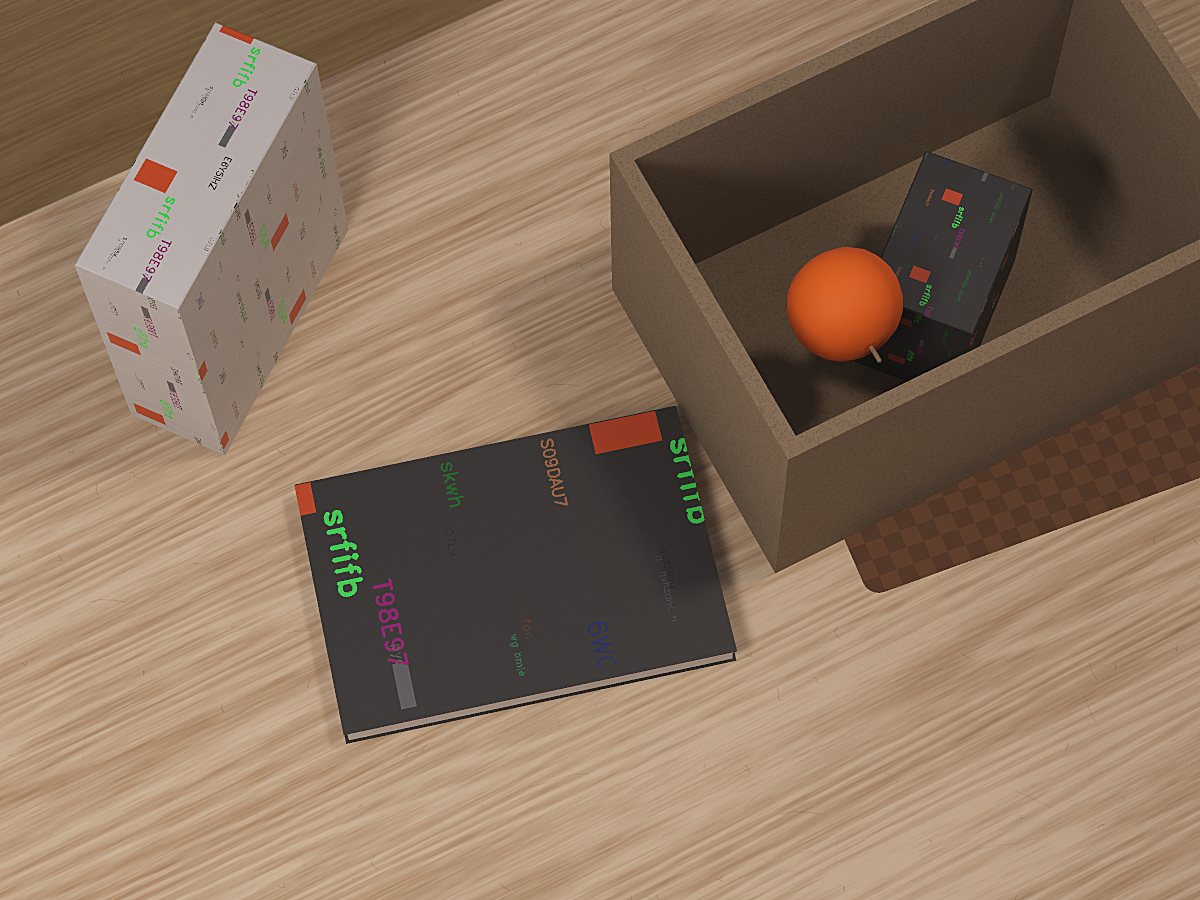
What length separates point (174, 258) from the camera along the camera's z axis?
164.8 cm

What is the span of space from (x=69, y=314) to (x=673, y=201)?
1.203ft

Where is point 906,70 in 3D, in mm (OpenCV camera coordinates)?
(171, -211, 1770)

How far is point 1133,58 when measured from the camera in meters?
1.75

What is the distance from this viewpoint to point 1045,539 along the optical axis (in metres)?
1.80

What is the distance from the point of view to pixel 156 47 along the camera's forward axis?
117.64 inches

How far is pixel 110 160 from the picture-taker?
2.94 m

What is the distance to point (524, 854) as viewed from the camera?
1731mm

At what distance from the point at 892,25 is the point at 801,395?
0.745 feet

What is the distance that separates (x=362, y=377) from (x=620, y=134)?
0.22 meters

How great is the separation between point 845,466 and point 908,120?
0.25m

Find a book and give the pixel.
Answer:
(513, 574)

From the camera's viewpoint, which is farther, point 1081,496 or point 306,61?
point 1081,496

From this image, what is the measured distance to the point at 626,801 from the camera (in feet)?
5.71

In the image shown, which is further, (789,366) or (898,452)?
(789,366)

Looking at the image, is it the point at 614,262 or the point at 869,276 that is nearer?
the point at 869,276

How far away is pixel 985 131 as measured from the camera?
1.89 meters

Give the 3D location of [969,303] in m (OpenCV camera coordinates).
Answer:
(0.203, -0.081, 1.747)
